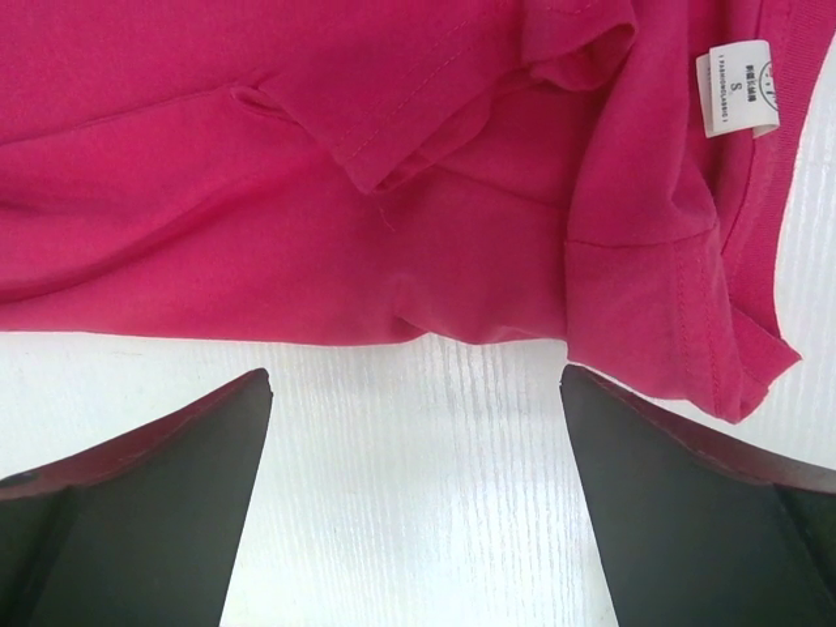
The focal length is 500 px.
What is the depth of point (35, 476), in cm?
7.5
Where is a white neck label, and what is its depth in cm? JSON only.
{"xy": [736, 84], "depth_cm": 15.1}
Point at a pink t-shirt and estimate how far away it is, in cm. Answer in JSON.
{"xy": [315, 170], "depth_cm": 20.6}
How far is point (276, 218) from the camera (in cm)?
21.7
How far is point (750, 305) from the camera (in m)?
0.192
